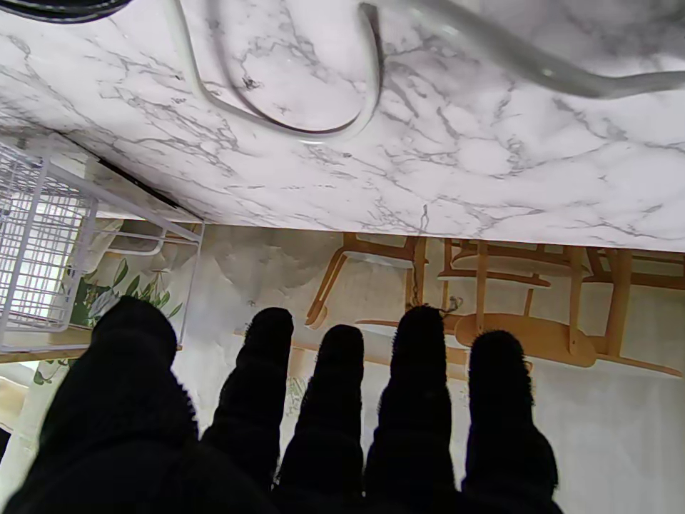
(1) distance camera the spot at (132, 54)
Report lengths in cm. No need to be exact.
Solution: 19 cm
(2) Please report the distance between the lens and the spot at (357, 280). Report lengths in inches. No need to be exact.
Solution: 27 in
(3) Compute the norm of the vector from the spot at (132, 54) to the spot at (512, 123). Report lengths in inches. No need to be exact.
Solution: 8 in
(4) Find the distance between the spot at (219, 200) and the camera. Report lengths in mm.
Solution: 426 mm
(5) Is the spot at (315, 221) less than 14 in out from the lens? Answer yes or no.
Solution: no
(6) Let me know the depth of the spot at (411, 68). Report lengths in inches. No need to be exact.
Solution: 7 in
